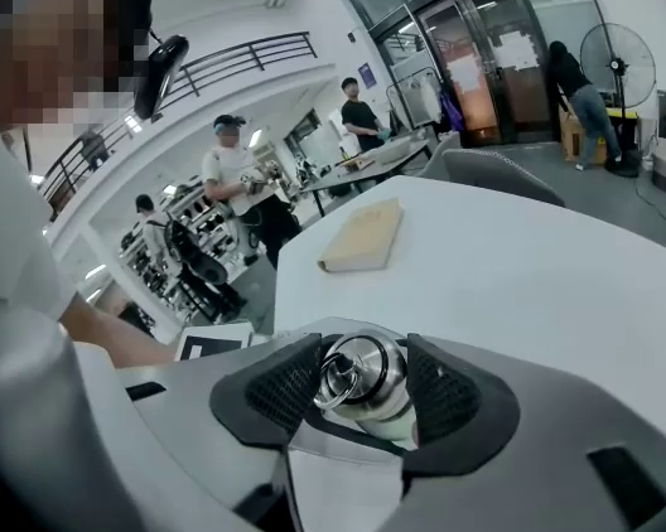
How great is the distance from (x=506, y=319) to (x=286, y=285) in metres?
0.498

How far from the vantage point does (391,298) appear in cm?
31.2

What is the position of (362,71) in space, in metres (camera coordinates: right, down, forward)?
(0.437, -3.728, 2.542)

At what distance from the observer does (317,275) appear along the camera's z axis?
19.34 inches

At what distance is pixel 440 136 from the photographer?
2.391 metres

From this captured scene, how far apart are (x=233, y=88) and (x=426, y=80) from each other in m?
3.221

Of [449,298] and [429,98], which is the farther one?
[429,98]

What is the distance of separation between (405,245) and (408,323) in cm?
18.5

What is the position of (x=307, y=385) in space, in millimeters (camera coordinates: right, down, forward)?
(-15, 63, 94)

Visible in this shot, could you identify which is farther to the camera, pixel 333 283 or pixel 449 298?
pixel 333 283

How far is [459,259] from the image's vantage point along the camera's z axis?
0.922 feet

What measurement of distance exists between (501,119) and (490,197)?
3168 mm

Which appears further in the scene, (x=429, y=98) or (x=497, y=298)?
(x=429, y=98)

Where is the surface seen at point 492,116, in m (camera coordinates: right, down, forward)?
(2.343, -2.222, 1.720)

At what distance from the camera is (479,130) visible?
2030 millimetres

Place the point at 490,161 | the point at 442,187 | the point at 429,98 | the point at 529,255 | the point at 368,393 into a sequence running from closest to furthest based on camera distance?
the point at 368,393, the point at 529,255, the point at 490,161, the point at 442,187, the point at 429,98

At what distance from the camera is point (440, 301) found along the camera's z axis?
0.829 feet

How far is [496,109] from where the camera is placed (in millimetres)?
1600

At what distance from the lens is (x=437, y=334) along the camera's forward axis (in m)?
0.224

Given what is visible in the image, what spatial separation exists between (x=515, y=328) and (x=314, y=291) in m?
0.380

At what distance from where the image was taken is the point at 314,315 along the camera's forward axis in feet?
1.271

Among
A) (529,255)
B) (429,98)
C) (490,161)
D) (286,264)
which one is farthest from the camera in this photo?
(429,98)

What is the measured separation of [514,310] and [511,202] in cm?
26.5
